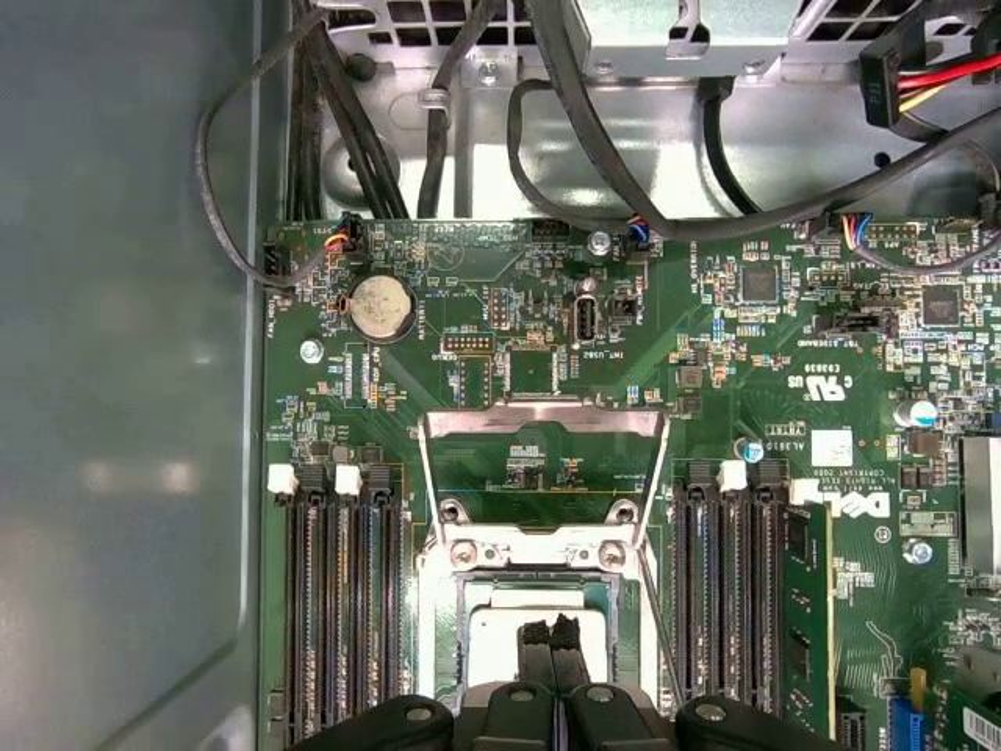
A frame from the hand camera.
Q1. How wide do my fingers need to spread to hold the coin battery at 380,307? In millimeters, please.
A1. approximately 23 millimeters

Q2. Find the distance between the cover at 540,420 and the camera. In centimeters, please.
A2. approximately 19.7 centimeters

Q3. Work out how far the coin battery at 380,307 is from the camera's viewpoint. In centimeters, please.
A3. approximately 19.8 centimeters

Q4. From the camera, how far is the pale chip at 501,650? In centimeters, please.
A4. approximately 18.7 centimeters

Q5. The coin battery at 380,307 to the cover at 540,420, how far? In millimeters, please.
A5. approximately 62 millimeters

